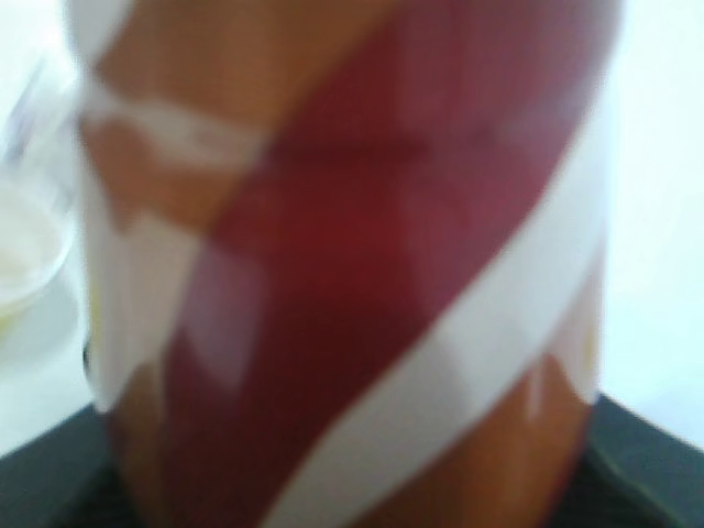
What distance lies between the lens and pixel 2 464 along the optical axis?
68 millimetres

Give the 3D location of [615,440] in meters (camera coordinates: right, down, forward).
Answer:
(0.035, 0.026, 0.072)

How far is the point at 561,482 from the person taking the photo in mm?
70

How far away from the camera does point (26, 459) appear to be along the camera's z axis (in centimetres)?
7.0

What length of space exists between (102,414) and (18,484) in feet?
0.058

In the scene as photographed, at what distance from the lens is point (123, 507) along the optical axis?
65 millimetres

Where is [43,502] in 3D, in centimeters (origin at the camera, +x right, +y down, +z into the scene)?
(-3.4, 2.8, 5.9)

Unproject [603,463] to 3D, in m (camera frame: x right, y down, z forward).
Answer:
(0.030, 0.027, 0.066)

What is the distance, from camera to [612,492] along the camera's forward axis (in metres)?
0.060

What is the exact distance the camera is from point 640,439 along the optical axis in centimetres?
7.3

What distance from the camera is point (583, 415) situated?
0.079 m

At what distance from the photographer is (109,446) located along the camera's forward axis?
0.072 metres

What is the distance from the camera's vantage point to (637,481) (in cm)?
6.2
